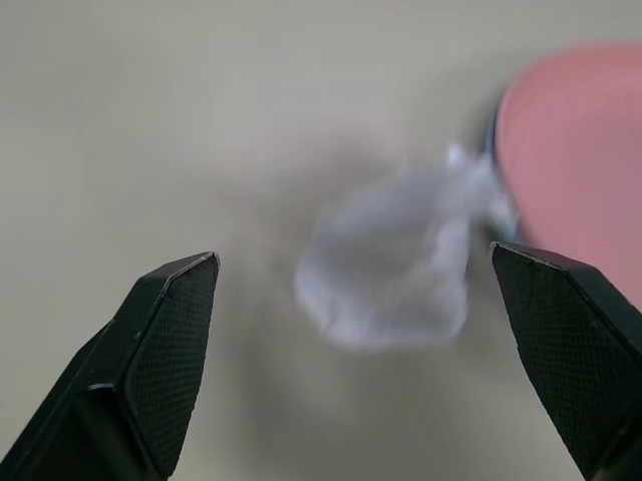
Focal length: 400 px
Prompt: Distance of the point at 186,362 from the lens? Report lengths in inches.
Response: 3.0 in

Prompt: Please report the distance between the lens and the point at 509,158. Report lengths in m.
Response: 0.177 m

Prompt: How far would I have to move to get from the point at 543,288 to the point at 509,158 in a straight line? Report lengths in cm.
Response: 11.6 cm

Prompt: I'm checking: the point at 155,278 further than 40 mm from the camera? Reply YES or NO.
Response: YES

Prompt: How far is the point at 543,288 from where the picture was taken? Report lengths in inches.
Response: 3.1 in

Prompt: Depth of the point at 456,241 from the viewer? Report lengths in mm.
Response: 122 mm

